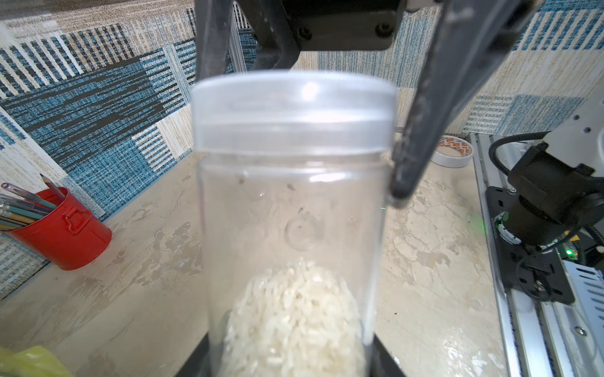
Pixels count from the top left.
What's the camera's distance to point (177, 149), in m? 0.635m
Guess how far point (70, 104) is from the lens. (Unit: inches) 16.4in
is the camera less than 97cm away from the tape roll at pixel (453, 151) yes
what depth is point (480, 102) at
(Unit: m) 0.523m
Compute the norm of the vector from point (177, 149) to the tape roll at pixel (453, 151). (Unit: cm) 73.5cm
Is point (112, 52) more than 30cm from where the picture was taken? yes
